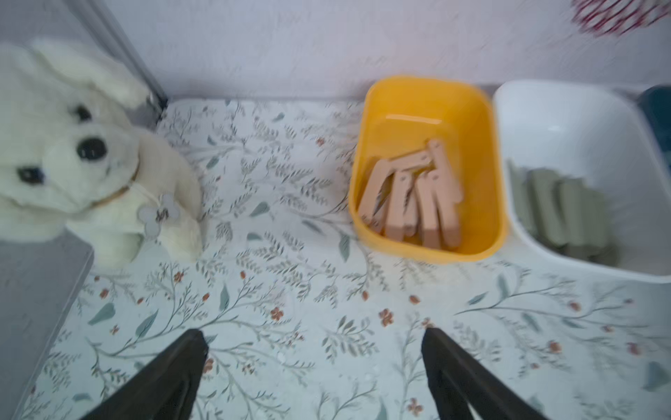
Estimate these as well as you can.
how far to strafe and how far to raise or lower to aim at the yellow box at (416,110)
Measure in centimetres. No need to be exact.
right by 15 cm / up by 5 cm
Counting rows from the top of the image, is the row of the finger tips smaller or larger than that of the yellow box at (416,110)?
larger
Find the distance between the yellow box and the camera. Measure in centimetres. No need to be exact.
~37 cm
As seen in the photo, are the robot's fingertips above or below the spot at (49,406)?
above
